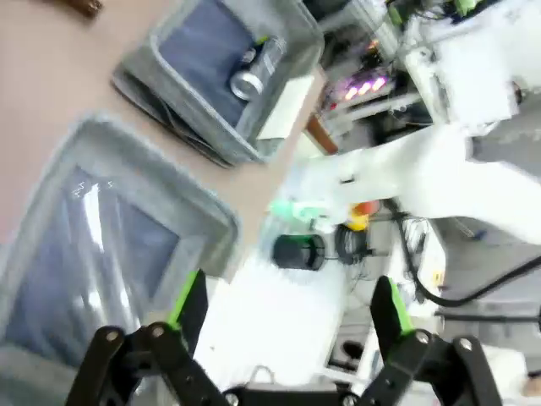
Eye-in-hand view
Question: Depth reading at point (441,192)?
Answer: I'd estimate 46.8 cm.

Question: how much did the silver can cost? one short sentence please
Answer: i can't tell what the can cost from a photo.

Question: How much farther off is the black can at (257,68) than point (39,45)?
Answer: Approximately 17.6 cm.

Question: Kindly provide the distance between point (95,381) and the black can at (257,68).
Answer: Straight line: 45.1 cm.

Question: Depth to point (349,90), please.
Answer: About 176.1 cm from the camera.

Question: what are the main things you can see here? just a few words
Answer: two grey bins, a can, a clear plastic item, gripper fingers, a white robot arm, cables

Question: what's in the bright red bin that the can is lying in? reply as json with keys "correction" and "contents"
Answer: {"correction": "the bin with the can is grey, not bright red", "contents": "a silver and dark can on a dark blue-grey lining"}

